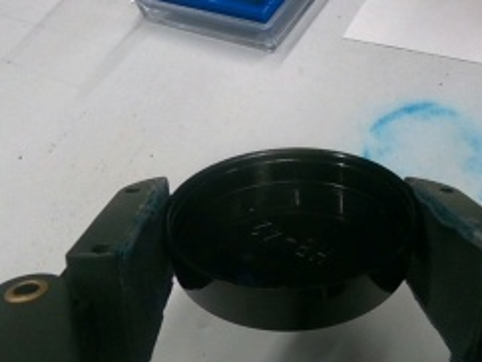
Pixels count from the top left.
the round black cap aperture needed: 48 millimeters
